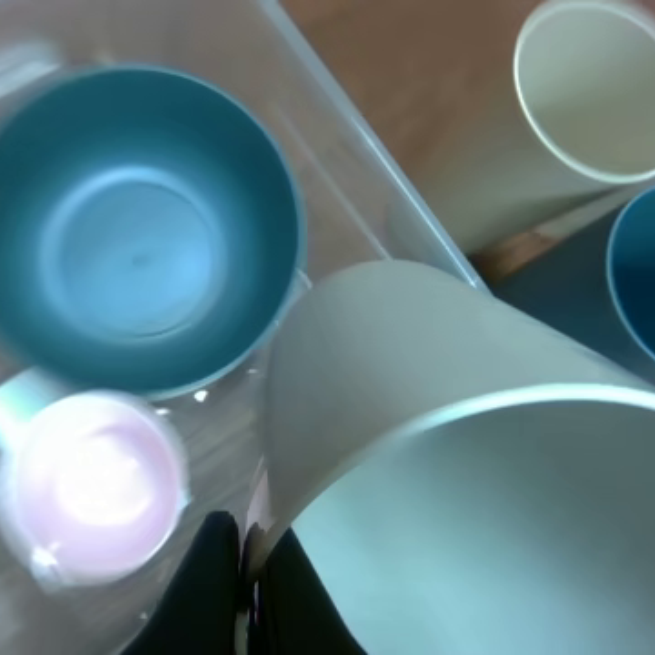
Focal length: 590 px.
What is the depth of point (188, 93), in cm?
30.2
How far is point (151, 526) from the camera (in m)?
0.249
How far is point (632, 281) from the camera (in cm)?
32.2
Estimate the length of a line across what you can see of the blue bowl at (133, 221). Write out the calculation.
Real size ~ 16.4 cm
Edges: (59, 376), (205, 83)
Size in pixels = sqrt((205 - 59)**2 + (376 - 83)**2) = 327 px
